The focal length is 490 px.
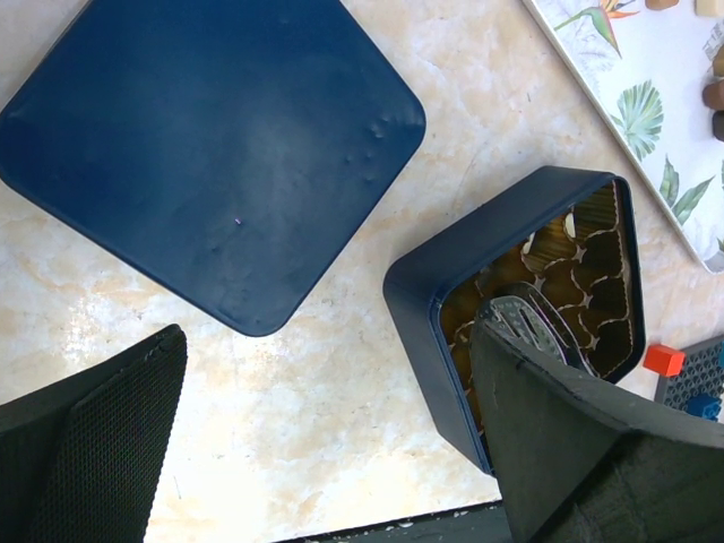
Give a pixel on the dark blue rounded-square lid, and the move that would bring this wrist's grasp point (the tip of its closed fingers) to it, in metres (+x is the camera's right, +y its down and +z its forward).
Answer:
(208, 158), offset (-0.073, -0.080, 0.110)

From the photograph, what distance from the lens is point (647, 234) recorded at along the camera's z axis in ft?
1.619

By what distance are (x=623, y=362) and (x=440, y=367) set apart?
7.91 inches

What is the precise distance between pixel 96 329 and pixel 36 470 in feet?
0.706

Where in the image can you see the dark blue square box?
[419, 310]

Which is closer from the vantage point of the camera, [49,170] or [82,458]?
[82,458]

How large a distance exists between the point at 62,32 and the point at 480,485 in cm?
47.7

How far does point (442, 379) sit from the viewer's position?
34.1 cm

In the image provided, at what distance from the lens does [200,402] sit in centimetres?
30.4

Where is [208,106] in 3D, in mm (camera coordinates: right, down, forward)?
(-81, -87, 252)

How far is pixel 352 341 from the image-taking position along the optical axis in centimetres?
35.0

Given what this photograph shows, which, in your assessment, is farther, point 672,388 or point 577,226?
point 672,388

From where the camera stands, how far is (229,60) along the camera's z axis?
251mm

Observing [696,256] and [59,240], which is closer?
[59,240]

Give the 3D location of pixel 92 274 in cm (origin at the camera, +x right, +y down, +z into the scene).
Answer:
(-14.5, 0.2, 25.2)

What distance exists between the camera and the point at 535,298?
0.358 metres

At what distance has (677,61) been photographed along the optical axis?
1.409 ft

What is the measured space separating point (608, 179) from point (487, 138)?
0.087m

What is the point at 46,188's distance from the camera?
0.223 m
